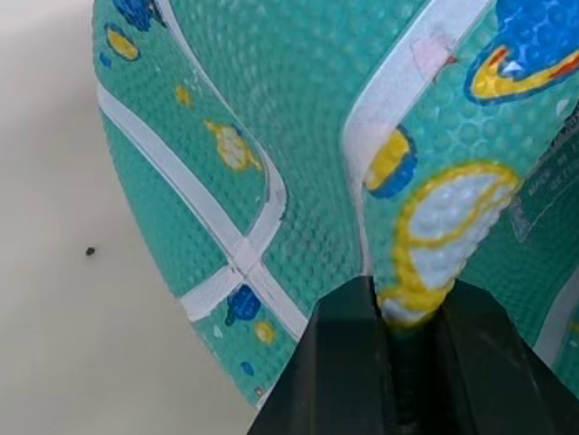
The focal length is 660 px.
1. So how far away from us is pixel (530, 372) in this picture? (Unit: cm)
~6.8 centimeters
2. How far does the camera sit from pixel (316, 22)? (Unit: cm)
~8.4 centimeters
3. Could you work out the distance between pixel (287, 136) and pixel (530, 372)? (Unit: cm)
~4.6 centimeters
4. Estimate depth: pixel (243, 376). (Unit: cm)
~13.7 centimeters
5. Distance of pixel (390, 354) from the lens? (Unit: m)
~0.080 meters
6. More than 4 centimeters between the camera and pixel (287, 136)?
yes
